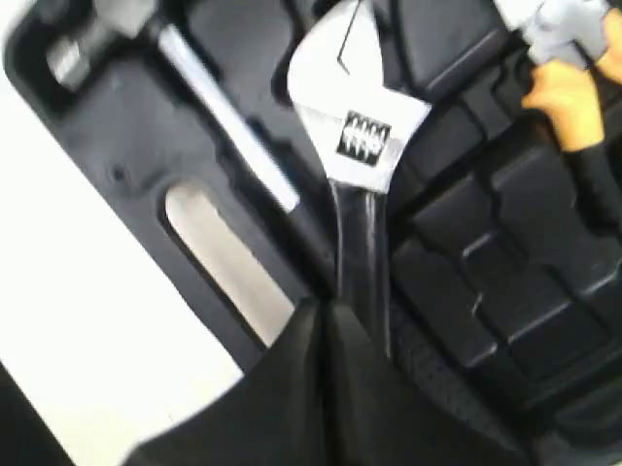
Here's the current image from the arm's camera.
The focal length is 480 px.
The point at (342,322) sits 0.10 meters from the camera.
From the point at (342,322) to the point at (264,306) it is 0.13 meters.
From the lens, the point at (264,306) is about 0.22 meters away.
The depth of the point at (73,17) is 0.19 meters.
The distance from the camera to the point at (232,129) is 0.19 meters.
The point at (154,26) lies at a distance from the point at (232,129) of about 0.05 meters.
